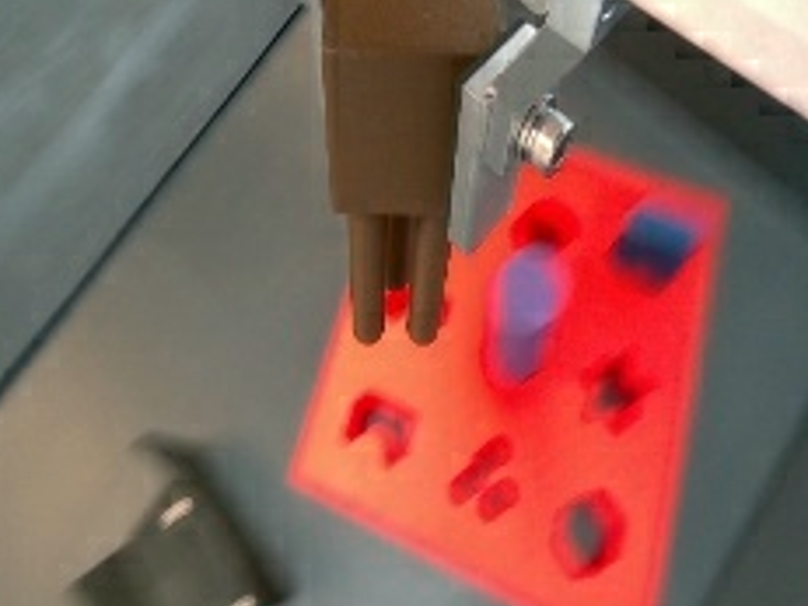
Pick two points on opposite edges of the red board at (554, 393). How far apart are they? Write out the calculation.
Physical size ~ 23.5 cm
Edge pixels: (335, 325), (686, 434)
Apparent size = sqrt((686 - 335)**2 + (434 - 325)**2) = 368 px
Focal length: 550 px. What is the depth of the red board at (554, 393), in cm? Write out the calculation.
Distance = focal length * physical size / apparent size = 550 * 23.5 / 368 = 35.1 cm
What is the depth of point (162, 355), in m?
0.468
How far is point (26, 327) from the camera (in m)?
0.482
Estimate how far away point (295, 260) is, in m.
0.469
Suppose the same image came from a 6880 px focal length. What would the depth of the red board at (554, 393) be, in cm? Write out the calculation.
Distance = focal length * physical size / apparent size = 6880 * 23.5 / 368 = 439.3 cm
